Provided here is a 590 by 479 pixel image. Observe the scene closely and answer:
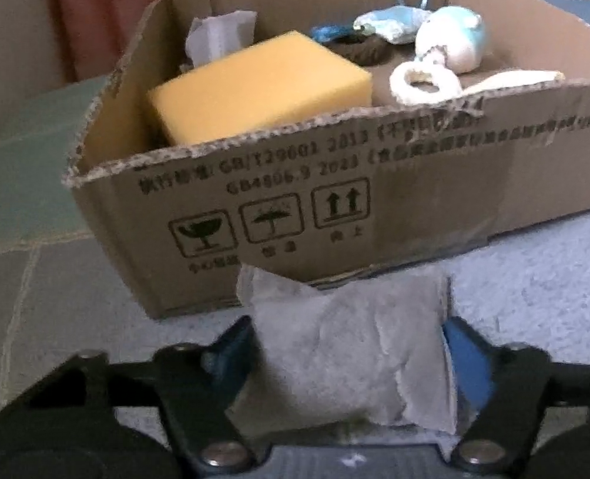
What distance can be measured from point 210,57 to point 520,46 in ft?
0.704

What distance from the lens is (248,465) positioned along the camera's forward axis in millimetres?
60

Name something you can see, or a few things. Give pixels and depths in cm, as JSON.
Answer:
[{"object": "cardboard box", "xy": [475, 191], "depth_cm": 15.6}]

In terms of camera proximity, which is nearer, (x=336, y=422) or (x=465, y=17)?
(x=336, y=422)

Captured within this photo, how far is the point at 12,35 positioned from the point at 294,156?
1.549ft

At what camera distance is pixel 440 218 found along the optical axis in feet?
0.537

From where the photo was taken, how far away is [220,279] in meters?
0.164

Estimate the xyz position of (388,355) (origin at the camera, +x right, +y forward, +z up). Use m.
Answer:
(0.028, 0.130, -0.036)

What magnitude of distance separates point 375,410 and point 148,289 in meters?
0.093

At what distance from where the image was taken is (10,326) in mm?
181

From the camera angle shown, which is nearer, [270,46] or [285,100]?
[285,100]

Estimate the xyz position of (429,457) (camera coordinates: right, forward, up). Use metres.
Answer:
(0.020, 0.059, -0.034)

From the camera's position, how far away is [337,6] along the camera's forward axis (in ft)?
1.068

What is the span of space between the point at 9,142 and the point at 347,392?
335 millimetres

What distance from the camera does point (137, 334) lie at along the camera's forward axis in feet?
0.572

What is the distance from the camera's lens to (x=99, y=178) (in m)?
0.123

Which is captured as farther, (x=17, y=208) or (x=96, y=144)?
(x=17, y=208)

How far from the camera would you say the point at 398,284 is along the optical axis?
0.154 m
